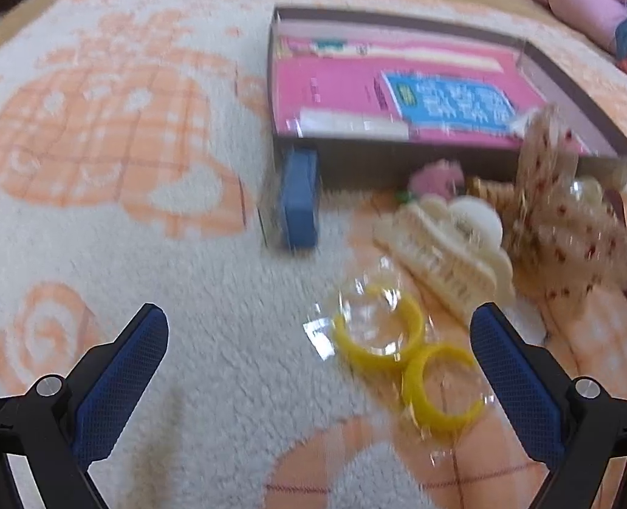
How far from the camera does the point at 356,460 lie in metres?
0.12

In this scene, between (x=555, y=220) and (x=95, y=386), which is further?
(x=555, y=220)

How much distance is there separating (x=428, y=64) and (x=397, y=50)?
0.04m

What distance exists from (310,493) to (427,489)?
0.142 ft

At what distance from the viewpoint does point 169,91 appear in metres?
0.26

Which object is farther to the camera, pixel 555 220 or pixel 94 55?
pixel 94 55

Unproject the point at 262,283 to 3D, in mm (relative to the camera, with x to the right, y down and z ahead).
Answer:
(-22, 13, 165)

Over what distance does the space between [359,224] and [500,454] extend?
0.13m

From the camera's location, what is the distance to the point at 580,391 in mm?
64

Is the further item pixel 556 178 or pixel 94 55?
pixel 94 55

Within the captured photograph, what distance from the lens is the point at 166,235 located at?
17.6 cm

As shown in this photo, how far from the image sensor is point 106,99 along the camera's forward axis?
0.24 metres

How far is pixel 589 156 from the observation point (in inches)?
7.92

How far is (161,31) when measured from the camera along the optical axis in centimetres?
33.2

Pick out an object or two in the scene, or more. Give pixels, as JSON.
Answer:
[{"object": "yellow bangles", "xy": [381, 336]}]

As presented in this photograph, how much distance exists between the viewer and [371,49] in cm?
33.3

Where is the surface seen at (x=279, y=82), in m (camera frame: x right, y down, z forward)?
(-0.028, -0.137, 0.278)

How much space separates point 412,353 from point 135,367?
0.10 metres
